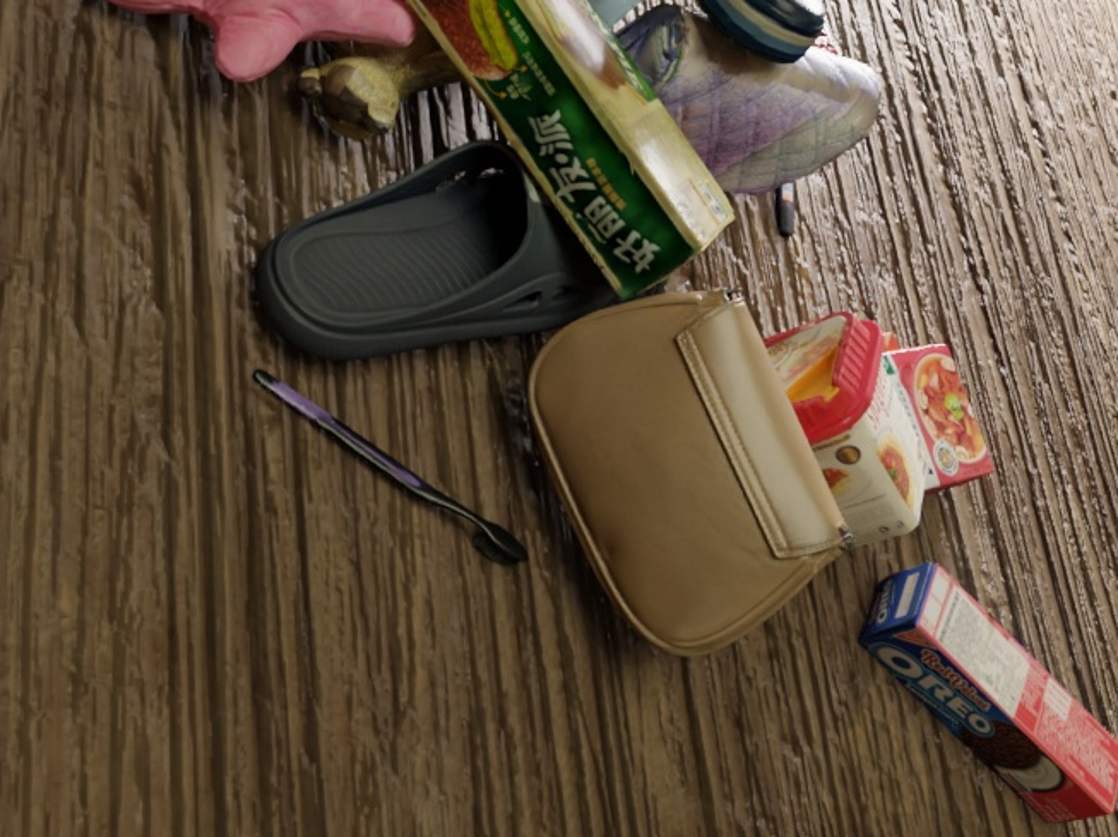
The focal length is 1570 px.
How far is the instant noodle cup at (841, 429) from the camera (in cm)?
103.0
